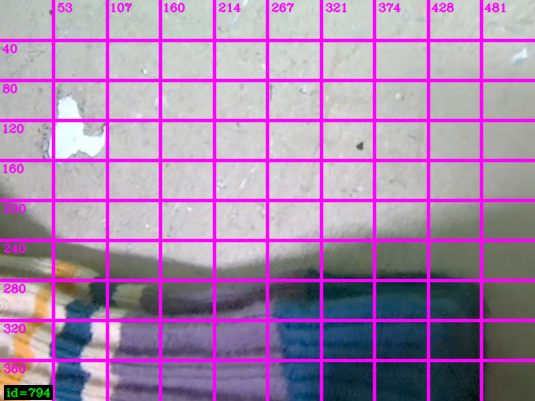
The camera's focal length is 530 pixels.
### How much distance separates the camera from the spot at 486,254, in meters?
0.10 meters

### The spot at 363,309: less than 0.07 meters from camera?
Nope

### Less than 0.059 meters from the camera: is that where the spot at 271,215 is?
Nope

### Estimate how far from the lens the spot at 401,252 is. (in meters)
0.12 meters

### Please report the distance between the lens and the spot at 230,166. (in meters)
0.15 meters

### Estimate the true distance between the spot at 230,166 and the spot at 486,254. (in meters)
0.07 meters

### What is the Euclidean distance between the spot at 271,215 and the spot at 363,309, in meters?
0.04 meters

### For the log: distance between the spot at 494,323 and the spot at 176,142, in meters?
0.10 meters

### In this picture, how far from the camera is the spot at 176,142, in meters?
0.17 meters

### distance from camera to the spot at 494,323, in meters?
0.10 meters

